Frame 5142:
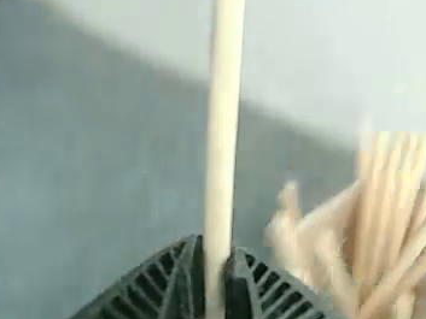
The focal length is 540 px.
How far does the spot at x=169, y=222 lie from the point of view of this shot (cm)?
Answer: 43.0 centimetres
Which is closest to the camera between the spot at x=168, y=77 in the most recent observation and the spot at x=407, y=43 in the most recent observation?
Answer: The spot at x=407, y=43 in the most recent observation
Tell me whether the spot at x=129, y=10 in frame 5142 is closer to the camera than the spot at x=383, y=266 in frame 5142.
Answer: No
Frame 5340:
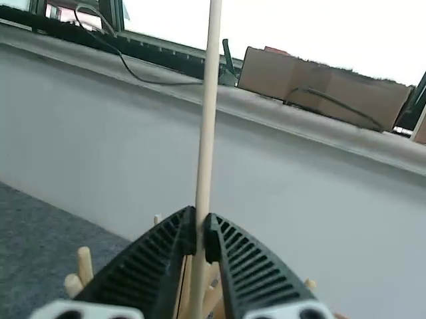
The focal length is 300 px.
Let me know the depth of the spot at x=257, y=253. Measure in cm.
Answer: 10.1 centimetres
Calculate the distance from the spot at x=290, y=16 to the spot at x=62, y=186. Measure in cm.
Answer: 58.4 centimetres
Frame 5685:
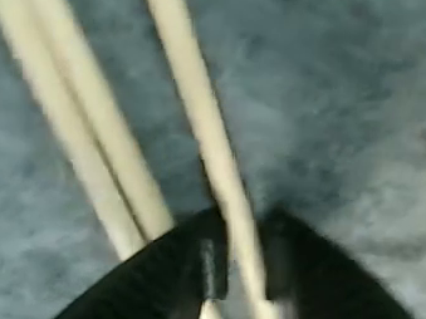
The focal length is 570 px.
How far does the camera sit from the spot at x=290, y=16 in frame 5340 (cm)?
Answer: 67.9 centimetres
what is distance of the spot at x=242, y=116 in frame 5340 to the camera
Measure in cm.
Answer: 35.8 centimetres
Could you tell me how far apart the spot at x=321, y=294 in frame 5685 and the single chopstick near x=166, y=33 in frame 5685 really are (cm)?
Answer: 5.2 centimetres
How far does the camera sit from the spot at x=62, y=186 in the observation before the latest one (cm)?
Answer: 49.0 centimetres
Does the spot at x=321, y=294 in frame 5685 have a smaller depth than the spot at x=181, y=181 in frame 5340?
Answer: Yes
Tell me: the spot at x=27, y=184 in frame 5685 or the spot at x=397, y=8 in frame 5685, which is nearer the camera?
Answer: The spot at x=397, y=8 in frame 5685
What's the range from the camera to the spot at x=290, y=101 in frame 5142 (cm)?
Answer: 52.5 centimetres
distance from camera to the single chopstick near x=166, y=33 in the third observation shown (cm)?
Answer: 9.8 centimetres
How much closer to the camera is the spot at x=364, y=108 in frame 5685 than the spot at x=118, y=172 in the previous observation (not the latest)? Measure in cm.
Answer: 34.9 centimetres
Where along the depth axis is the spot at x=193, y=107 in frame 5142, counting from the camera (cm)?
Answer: 55.3 centimetres
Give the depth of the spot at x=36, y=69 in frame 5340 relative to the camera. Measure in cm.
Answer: 46.6 centimetres
